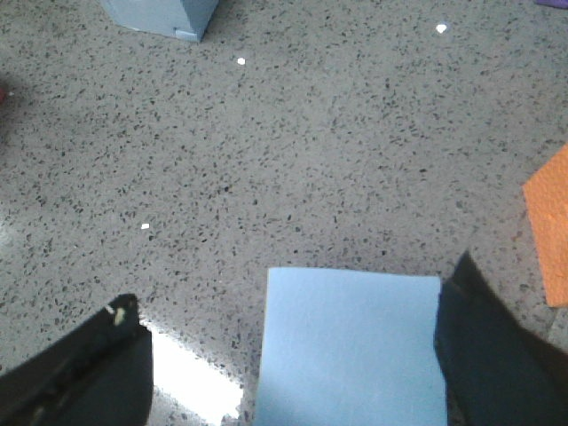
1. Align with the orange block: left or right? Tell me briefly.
Right!
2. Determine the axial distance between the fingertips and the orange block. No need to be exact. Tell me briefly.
Close to 0.09 meters.
